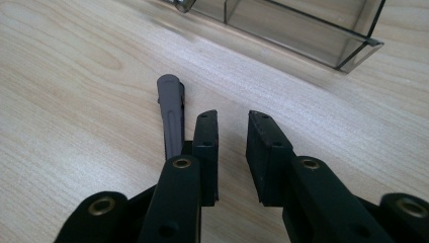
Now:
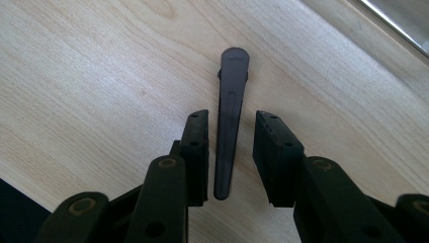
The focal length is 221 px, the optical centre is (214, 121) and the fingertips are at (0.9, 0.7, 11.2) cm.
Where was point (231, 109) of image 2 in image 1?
[173, 127]
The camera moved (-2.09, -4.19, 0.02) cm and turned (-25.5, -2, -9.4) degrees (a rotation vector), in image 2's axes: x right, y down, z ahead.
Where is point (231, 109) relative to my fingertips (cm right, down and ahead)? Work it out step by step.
Match in image 1: (173, 127)
Lens distortion: small
Corrected for the turn = (173, 127) rotated by (25.5, 2, 9.4) degrees = (186, 16)
Shift in y = 16 - 109 = -93 px
Pixels from centre = 16 - 121 = -105 px
Depth = (focal length · move down - pixels from centre · move ahead) / shift = (221 · (-4.19) - (-105) · 0.02) / (-93) = (-925.99 - (-2.1)) / (-93) = -923.89 / (-93) = 9.9 cm
Right of the camera = (x - centre x) · depth / focal length = (231 - 214) · 9.9 / 221 = 0.8 cm
Down from the camera = (y - centre y) · depth / focal length = (109 - 121) · 9.9 / 221 = -0.5 cm
Offset = (right, down, depth) - fingertips = (0.8, -0.5, 9.9) - (0.9, 0.7, 11.2) = (-0.1, -1.2, -1.3) cm
Would the fingertips close on that exact spot? maybe
